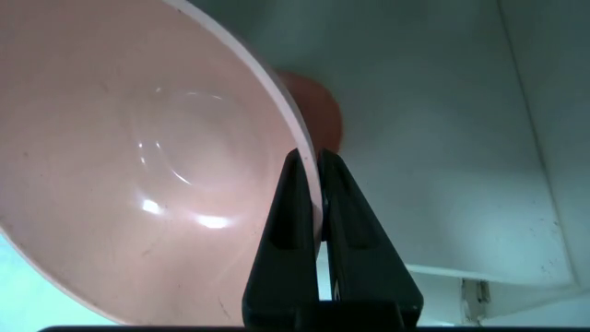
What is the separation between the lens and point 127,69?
0.143m

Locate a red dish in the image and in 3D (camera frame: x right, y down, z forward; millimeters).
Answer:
[318, 105], at (25, -59, 287)

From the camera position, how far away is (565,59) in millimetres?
208

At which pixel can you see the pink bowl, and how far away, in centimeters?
[139, 175], 17.1 centimeters

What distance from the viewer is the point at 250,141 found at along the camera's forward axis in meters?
0.152

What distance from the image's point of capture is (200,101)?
0.500 ft

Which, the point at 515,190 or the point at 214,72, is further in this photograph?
the point at 515,190

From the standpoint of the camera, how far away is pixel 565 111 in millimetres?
206

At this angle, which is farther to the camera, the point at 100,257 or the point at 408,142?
the point at 408,142

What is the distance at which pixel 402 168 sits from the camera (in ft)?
0.794

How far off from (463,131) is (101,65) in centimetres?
25.7

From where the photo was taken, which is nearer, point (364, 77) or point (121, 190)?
point (121, 190)

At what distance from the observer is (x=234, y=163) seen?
0.161 meters

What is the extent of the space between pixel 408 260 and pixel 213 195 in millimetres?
141

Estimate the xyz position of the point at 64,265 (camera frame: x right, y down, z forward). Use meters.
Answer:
(-0.114, 0.049, 0.147)

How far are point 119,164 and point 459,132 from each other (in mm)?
251

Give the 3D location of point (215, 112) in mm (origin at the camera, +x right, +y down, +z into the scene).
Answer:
(-40, -28, 154)

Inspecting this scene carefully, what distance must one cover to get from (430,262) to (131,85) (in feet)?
0.702

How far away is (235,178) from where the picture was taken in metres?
0.163
